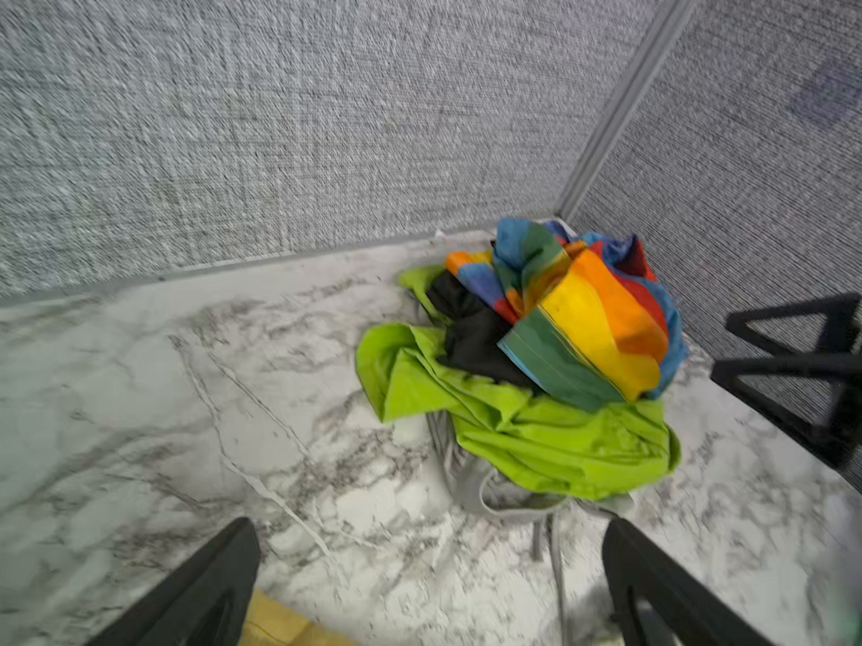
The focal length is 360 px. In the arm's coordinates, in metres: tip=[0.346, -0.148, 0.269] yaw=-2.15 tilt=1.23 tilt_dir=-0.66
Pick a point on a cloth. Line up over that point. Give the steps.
Cloth: pixel (479, 494)
Spot straight below the gripper: (343, 643)
Offset right in the picture: about 0.106 m
Offset up in the picture: about 0.098 m
Picture right, in the arm's axes = (cos(yaw), sin(yaw)) = (cos(-2.15), sin(-2.15)) = (-0.547, -0.837)
Picture up, in the arm's axes = (-sin(yaw), cos(yaw)) = (0.837, -0.547)
Move = offset right * picture right + offset up * picture up = 0.106 * (-0.547, -0.837) + 0.098 * (0.837, -0.547) = (0.024, -0.142) m
Goal = tip + move = (0.346, -0.148) + (0.024, -0.142) = (0.370, -0.290) m
Length of the move = sqrt(0.024^2 + (-0.142)^2) = 0.144 m
Lined up before the move (within 0.02 m)? 0.144 >= 0.02, so no
